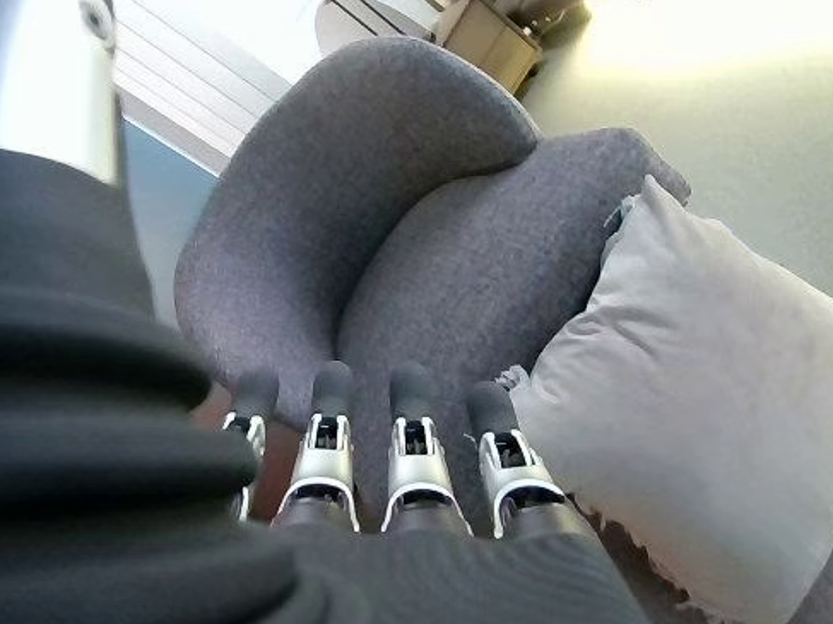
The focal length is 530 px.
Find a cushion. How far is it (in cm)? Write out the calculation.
Location: (726, 407)
Opposite edges: (626, 529), (789, 272)
Span in pixels = sqrt((789 - 626)**2 + (529 - 272)**2) = 304 px
True span ~ 35.7 cm
Depth = focal length * true span / span in pixels = 530 * 35.7 / 304 = 62.2 cm
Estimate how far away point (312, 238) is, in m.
1.257
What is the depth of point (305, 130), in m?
1.219
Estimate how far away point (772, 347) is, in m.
0.590
